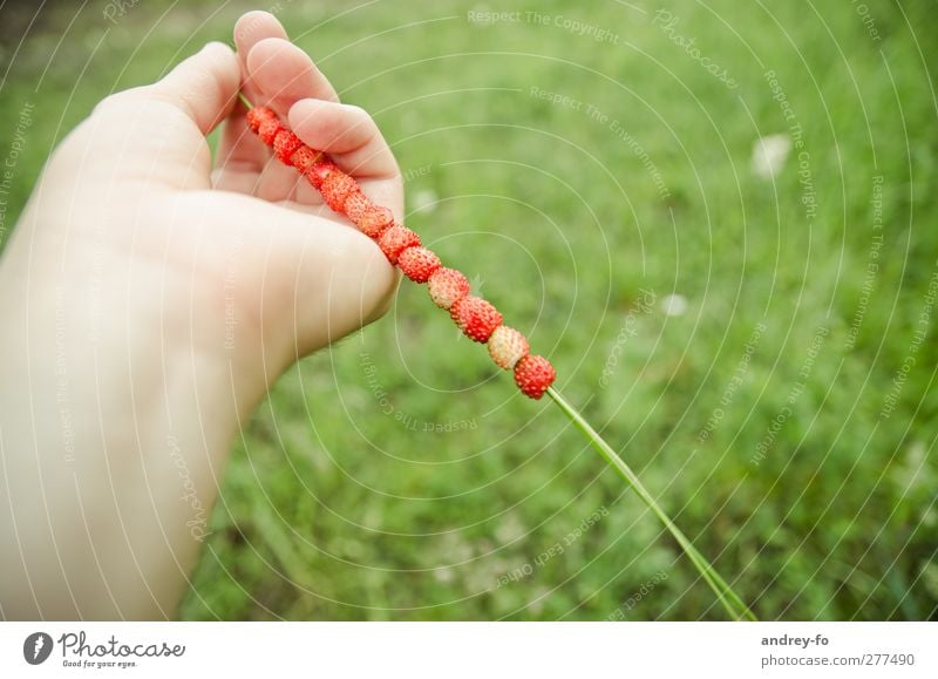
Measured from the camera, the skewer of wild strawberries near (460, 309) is 28.7 centimeters away.
